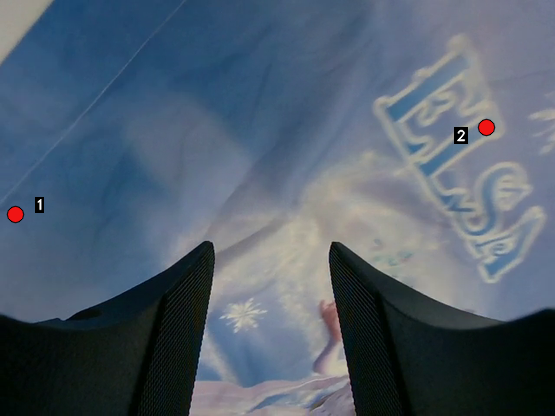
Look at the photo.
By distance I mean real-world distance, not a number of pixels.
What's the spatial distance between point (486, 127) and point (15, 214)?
36.8 cm.

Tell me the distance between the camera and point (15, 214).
24.7 cm.

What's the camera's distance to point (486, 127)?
27.2 cm.

